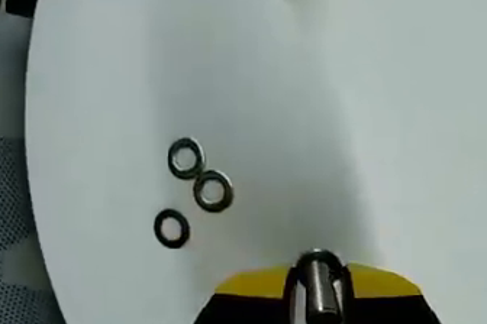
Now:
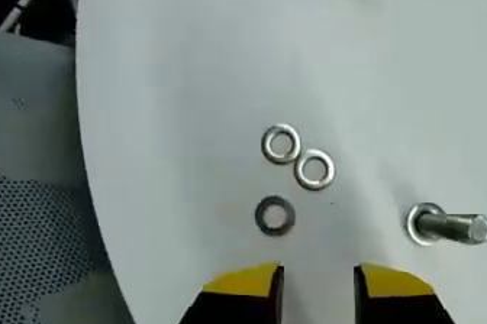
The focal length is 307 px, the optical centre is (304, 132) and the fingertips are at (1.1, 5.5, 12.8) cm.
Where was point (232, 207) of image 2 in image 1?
[137, 211]
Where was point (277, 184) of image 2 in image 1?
[178, 197]
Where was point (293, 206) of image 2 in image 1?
[188, 221]
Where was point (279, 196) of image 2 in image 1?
[176, 210]
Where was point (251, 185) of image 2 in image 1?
[155, 194]
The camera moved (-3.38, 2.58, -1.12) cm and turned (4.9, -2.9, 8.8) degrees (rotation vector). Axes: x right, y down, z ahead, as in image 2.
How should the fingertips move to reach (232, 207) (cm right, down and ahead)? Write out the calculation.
Same point in image 1: (137, 211)
Lens distortion: too large to triangulate
Estimated depth ≈ 14.4 cm
Right of the camera ≈ -3.5 cm
Down from the camera ≈ 3.7 cm
Offset = (right, down, depth) − fingertips = (-3.5, 3.7, 14.4) − (1.1, 5.5, 12.8) = (-4.6, -1.8, 1.6) cm
Is that point where the fingertips would close? no
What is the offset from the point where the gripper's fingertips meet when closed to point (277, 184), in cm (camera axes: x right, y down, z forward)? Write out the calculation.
Same point in image 1: (178, 197)
Lens distortion: too large to triangulate
Estimated depth ≈ 14.5 cm
Right of the camera = (x − centre x) × depth ÷ focal length = (277 − 304) × 14.5 ÷ 307 = -1.3 cm
Down from the camera = (y − centre y) × depth ÷ focal length = (184 − 132) × 14.5 ÷ 307 = 2.5 cm
Offset = (right, down, depth) − fingertips = (-1.3, 2.5, 14.5) − (1.1, 5.5, 12.8) = (-2.4, -3.0, 1.7) cm
Is that point where the fingertips would close? no
